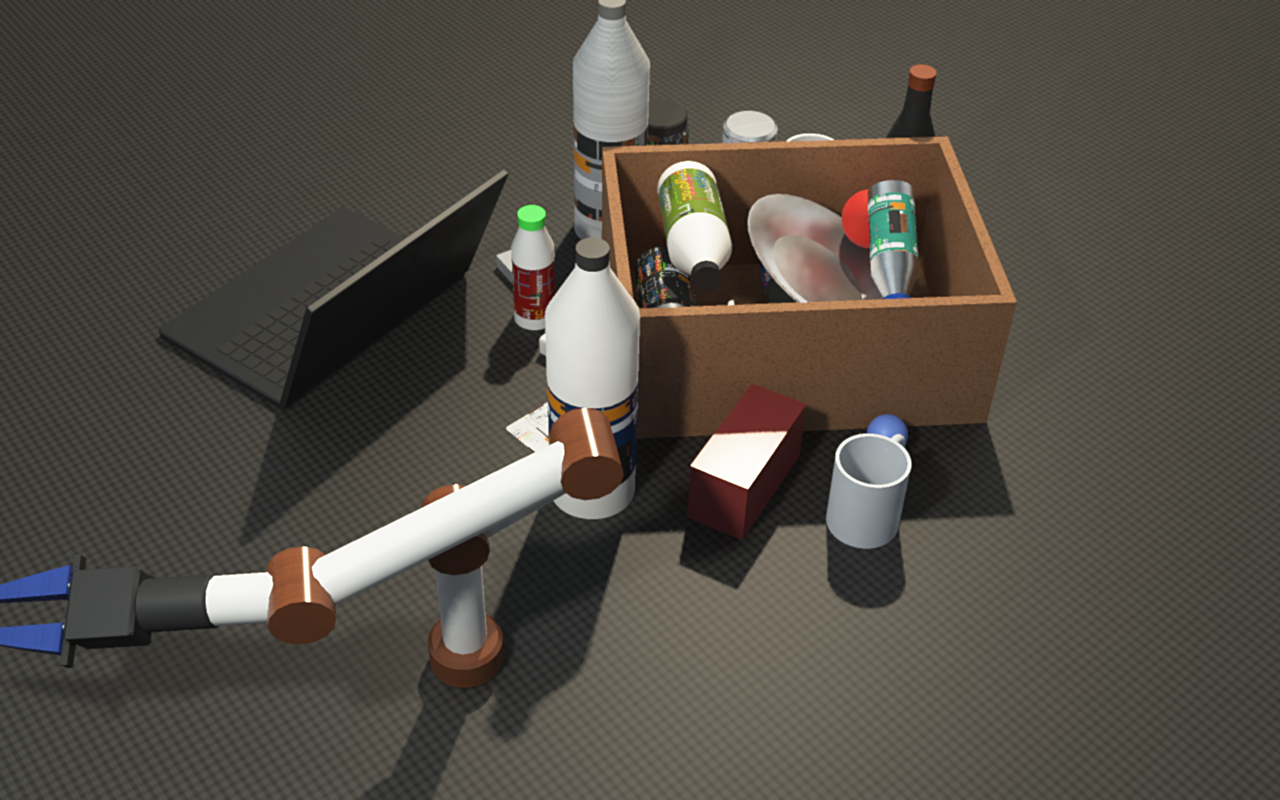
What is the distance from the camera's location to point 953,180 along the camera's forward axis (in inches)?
66.66

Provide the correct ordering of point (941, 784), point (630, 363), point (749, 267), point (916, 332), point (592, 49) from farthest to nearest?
point (749, 267)
point (592, 49)
point (916, 332)
point (630, 363)
point (941, 784)

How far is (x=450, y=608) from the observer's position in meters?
1.323

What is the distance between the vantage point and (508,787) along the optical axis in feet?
4.286

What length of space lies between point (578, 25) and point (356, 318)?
0.827 meters

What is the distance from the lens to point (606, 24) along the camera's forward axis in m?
1.684

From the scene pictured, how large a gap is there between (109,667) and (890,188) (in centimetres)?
92.8

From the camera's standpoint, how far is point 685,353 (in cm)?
154.3

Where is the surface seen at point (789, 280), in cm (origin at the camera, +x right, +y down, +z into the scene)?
(16.2, -12.9, 164.2)

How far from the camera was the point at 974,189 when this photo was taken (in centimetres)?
197.0

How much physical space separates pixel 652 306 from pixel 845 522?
0.302 meters

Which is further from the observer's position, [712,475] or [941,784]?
[712,475]

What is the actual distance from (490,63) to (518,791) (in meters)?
1.196

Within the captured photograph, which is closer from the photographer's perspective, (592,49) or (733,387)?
(733,387)

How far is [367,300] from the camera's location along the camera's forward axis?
1.593 m

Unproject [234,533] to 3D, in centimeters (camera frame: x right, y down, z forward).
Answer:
(-40.4, 13.3, 151.1)

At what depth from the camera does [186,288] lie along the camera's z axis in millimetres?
1787
